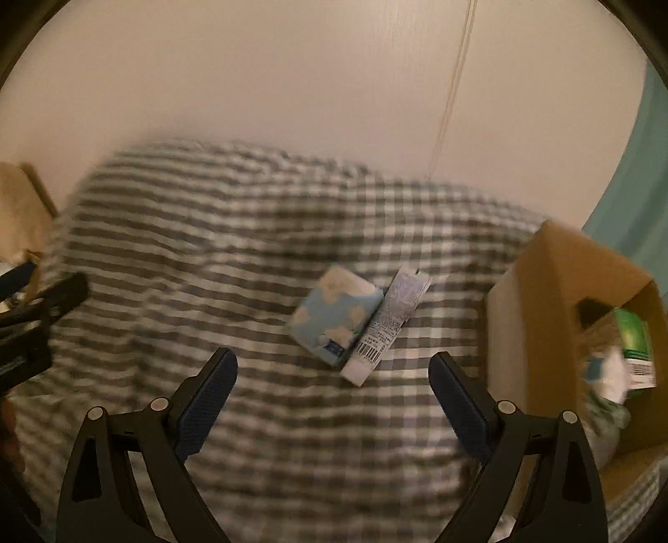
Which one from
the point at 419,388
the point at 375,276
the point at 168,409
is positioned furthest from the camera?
the point at 375,276

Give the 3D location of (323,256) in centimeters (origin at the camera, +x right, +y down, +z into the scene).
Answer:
(-0.9, -2.1, 22.4)

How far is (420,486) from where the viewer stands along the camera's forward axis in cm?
12.8

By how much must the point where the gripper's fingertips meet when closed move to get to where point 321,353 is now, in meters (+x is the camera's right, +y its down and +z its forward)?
(-0.011, 0.019, 0.064)

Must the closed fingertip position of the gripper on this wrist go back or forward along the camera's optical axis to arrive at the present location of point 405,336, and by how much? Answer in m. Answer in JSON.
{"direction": "forward", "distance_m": 0.062}

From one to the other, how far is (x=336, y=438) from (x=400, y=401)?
52 millimetres

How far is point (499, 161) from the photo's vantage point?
0.234m

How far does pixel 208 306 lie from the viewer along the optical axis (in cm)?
20.6

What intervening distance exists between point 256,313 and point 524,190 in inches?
13.53

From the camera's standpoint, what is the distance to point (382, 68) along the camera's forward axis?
18.8cm

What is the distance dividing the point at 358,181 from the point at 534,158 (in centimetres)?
22.5

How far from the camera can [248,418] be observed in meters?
0.162

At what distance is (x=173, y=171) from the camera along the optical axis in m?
0.220

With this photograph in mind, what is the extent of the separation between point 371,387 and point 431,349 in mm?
54

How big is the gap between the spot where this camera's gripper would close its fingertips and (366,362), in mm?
66

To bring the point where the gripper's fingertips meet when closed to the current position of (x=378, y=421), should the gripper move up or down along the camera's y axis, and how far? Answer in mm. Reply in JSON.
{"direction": "down", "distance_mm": 61}

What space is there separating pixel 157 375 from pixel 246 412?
3.30 inches

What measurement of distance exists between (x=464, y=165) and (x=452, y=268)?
14.0 cm

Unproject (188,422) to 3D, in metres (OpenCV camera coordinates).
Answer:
(-0.047, 0.046, 0.065)

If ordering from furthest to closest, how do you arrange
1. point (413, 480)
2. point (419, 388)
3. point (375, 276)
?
point (375, 276) → point (419, 388) → point (413, 480)

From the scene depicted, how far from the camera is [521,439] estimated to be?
0.166ft

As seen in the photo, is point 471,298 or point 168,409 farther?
point 471,298

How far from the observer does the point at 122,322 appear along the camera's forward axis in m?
0.180

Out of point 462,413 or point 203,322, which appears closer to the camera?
point 462,413

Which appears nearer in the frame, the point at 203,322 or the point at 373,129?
the point at 203,322

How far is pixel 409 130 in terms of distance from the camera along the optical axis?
0.237 meters

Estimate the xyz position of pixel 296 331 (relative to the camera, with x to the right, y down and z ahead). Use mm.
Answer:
(-30, 41, 202)
